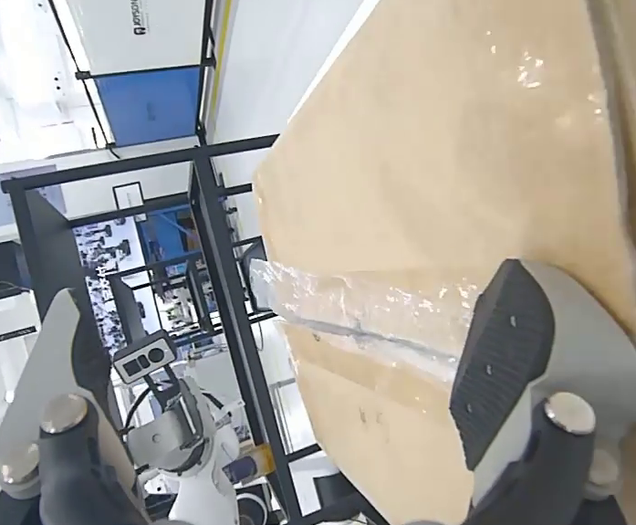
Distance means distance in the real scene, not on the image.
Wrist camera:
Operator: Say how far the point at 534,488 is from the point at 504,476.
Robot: Close to 0.2 inches.
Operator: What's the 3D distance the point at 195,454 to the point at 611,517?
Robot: I get 18.5 inches.
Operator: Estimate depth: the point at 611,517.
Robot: It's 3.0 inches away.
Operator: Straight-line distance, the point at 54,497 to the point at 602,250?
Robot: That's roughly 4.2 inches.
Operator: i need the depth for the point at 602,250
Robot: About 3.5 inches from the camera.
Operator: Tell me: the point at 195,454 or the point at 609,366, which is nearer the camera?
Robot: The point at 609,366 is closer to the camera.
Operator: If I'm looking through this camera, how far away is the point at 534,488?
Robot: Looks like 2.5 inches.
